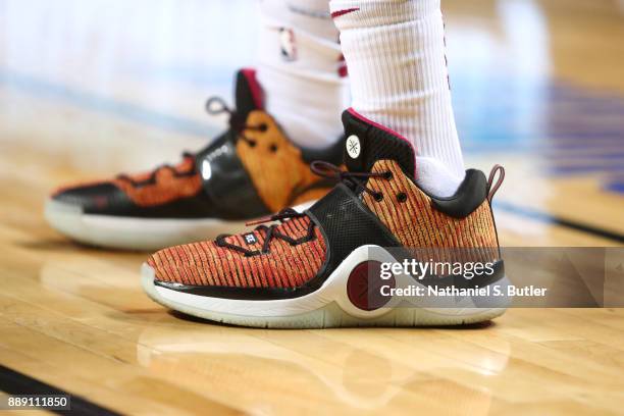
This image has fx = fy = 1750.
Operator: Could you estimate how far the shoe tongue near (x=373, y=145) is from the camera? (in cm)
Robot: That's 152.8 cm.
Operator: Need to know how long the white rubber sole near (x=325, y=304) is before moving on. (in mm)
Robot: It measures roughly 311 mm.
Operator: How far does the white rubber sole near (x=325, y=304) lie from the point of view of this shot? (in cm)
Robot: It's about 152.3 cm away.
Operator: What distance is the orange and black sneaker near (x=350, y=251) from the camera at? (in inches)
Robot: I'd say 59.8 in.
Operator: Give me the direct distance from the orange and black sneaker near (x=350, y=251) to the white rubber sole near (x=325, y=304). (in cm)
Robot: Around 5.1 cm, point to point.
